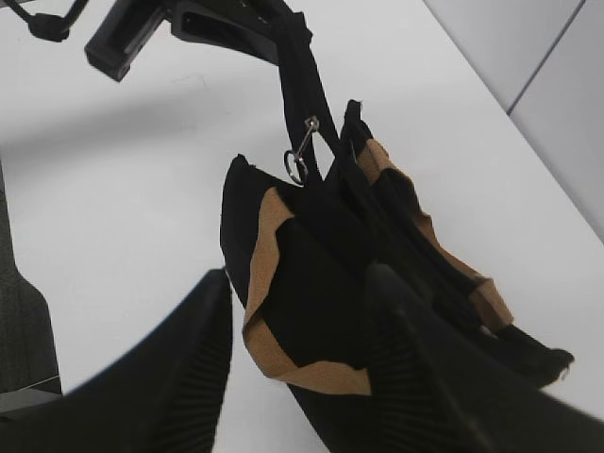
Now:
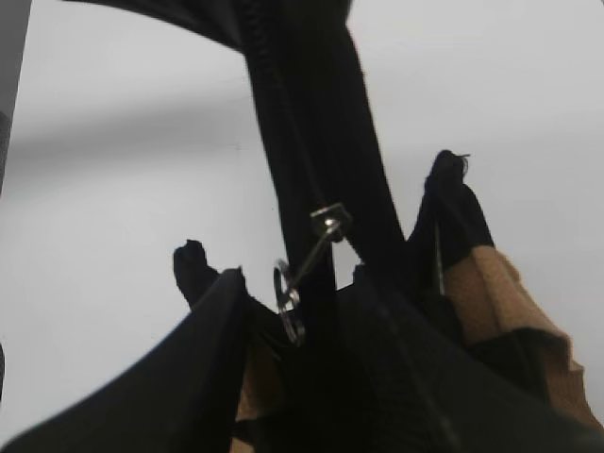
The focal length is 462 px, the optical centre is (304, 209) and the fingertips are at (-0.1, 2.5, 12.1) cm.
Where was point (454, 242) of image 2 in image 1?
[359, 141]
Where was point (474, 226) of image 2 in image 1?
[366, 133]
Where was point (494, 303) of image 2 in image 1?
[376, 161]
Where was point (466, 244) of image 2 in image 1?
[364, 139]
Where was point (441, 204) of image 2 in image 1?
[352, 124]
